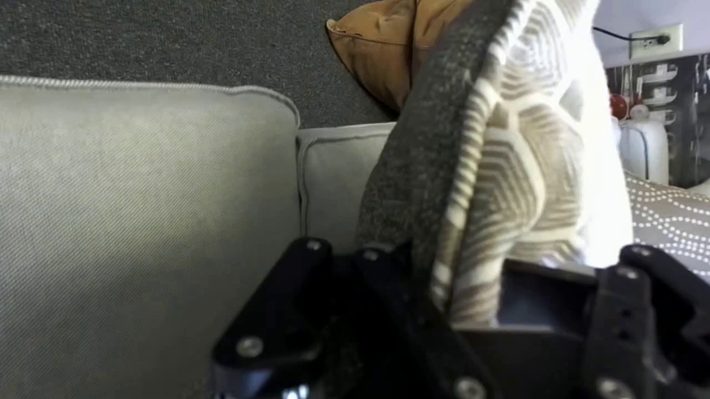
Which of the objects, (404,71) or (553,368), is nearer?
(553,368)

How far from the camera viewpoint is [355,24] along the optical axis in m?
0.945

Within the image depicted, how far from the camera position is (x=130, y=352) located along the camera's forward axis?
0.226 m

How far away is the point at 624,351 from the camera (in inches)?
3.08

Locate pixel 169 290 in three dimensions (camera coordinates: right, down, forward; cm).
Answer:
(-11.2, 5.4, 24.3)

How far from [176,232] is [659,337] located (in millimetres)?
238

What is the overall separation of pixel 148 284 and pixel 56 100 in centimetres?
11.3

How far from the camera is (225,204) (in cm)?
27.4

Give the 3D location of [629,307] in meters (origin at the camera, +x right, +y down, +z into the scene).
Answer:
(0.066, 0.026, 0.098)

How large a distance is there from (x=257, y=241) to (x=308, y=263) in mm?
183

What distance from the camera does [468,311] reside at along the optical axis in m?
0.099

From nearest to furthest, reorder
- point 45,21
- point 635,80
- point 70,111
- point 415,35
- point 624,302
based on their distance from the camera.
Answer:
point 624,302, point 70,111, point 45,21, point 415,35, point 635,80

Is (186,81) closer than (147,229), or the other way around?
(147,229)

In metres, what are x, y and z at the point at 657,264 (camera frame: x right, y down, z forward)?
(0.084, 0.018, 0.115)

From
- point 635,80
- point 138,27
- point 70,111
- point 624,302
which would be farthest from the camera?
point 635,80

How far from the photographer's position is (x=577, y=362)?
0.248 feet

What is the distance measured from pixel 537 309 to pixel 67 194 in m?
0.226

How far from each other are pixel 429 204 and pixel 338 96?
2.935 ft

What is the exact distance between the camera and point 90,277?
21.5 cm

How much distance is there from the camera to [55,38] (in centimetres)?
58.7

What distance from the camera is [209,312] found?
0.259 metres

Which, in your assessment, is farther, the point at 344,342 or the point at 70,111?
the point at 70,111

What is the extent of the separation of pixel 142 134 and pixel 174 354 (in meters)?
0.133
